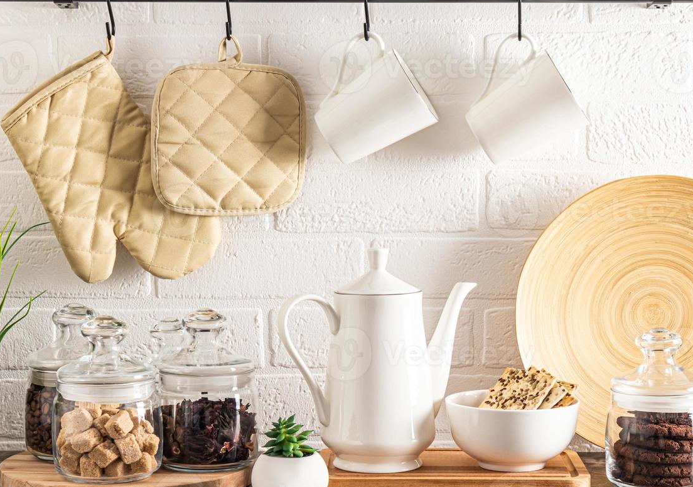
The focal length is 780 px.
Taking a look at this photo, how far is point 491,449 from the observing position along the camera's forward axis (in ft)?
3.01

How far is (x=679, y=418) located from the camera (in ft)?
2.97

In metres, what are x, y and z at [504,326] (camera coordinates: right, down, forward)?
(0.23, 0.12, 1.11)

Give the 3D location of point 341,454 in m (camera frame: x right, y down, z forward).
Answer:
(-0.01, 0.26, 0.96)

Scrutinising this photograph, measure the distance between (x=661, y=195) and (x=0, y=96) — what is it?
0.95 meters

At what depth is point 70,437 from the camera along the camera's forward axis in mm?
913

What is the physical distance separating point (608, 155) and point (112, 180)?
0.70 metres

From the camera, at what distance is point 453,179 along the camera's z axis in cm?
111

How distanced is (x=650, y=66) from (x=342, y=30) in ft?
1.45

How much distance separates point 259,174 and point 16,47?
40 cm

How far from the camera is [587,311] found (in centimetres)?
110

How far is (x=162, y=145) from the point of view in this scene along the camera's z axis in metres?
1.06

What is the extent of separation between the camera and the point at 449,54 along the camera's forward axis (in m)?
1.10

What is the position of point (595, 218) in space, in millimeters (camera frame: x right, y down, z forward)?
(353, -35, 1095)

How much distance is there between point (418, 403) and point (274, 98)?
0.46m

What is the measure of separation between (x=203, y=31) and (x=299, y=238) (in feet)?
1.07

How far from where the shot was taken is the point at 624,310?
1.10 metres

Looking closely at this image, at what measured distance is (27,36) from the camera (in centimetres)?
112
